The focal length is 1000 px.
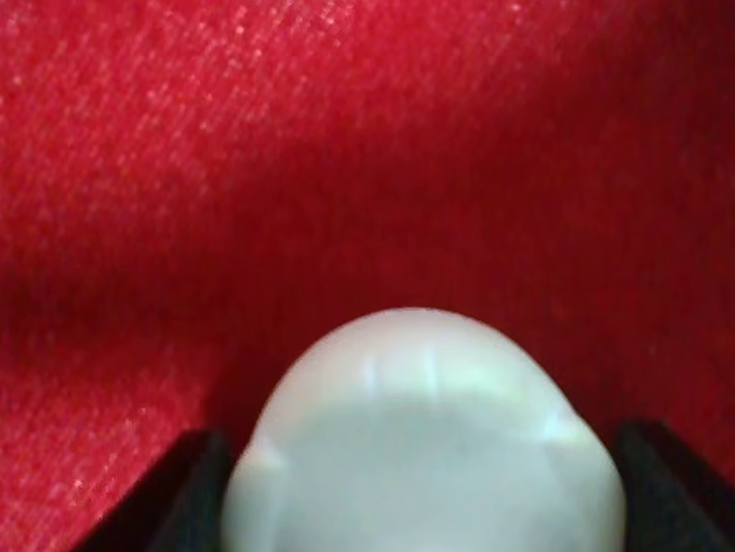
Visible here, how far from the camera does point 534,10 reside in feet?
0.35

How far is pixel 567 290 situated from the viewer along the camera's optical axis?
0.12m

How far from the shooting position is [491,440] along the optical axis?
10.4 centimetres

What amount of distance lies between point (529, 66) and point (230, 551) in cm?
6.1

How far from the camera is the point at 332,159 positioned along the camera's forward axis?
11.3 centimetres

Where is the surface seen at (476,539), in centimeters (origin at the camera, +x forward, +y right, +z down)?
(10.0, 1.1, 2.6)

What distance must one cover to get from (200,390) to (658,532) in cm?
5.6

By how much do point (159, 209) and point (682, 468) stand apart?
64 mm

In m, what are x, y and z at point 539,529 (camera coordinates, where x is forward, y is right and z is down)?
(0.102, 0.017, 0.026)

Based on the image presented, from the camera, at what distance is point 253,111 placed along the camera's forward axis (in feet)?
0.37

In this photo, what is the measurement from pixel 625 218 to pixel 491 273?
0.02 meters

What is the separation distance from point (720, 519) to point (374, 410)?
0.116ft

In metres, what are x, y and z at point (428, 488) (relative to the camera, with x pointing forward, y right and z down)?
(0.101, 0.006, 0.021)

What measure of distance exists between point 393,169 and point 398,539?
41 mm

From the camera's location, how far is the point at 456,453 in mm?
103

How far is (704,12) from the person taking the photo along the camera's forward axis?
106mm

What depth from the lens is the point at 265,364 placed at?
12.3 cm

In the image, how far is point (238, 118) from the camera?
0.366 feet

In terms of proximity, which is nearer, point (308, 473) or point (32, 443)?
point (308, 473)

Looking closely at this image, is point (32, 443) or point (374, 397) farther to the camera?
point (32, 443)
